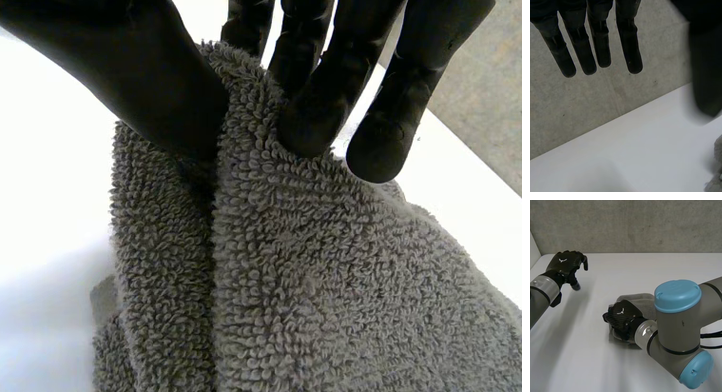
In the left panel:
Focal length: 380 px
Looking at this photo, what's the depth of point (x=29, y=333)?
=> 0.184 m
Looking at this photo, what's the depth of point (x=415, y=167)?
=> 0.502 m
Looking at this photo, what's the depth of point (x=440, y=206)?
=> 0.457 m
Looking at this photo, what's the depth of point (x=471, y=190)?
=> 0.537 m
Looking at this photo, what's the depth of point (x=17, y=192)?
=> 0.231 m
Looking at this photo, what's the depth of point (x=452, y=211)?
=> 0.458 m
